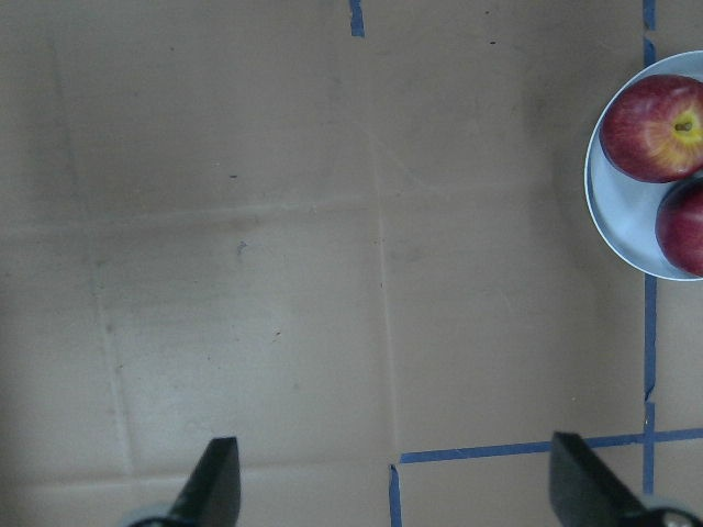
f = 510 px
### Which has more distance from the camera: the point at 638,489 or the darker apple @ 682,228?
point at 638,489

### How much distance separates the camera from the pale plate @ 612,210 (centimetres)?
43.1

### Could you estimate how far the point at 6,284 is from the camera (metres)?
0.448

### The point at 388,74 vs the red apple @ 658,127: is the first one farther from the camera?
yes

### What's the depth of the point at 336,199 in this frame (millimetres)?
436

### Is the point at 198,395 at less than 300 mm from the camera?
no

